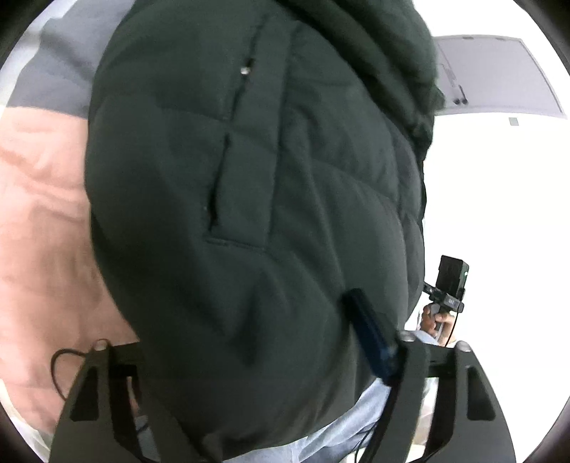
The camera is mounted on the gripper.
Prompt: Compare the depth of pixel (108, 317) and pixel (331, 107). Which is farther?
Response: pixel (331, 107)

Prompt: distance from camera to pixel (433, 201) in meters?
Response: 1.146

Prompt: between pixel (305, 102) and pixel (367, 209) which is further from camera
Response: pixel (367, 209)

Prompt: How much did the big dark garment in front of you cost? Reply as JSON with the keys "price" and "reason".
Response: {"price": null, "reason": "The photo can't show what the garment cost, and no price tag is visible."}

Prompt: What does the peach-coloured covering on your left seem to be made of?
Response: Soft woven fabric

Prompt: I need to know: is the dark green puffy jacket seen at (249, 178) over 0.058m from the camera? Yes or no?
Response: Yes

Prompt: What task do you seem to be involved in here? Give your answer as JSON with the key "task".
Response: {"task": "handling a garment, perhaps to fold it or lay it out"}

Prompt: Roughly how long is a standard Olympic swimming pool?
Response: 50 metres

